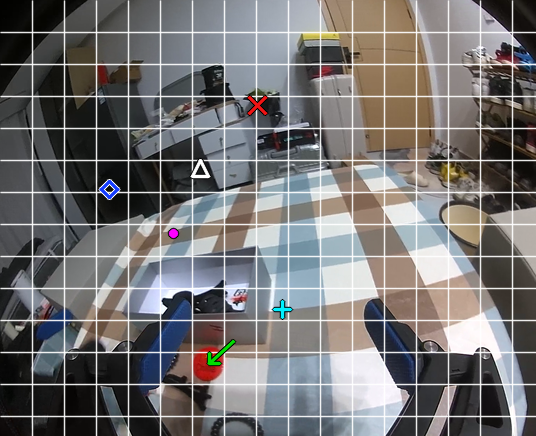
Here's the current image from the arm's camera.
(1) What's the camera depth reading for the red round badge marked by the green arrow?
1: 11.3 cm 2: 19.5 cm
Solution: 2
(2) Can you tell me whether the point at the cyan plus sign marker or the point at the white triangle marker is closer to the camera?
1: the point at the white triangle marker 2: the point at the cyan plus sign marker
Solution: 2
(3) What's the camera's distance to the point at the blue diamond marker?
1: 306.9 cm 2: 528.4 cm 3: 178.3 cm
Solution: 3
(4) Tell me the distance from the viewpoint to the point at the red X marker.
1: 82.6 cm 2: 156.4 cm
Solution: 2
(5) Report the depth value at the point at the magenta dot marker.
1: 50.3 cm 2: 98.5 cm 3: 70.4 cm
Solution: 1
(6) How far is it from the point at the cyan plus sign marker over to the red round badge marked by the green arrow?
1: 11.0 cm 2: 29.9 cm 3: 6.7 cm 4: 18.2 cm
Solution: 1
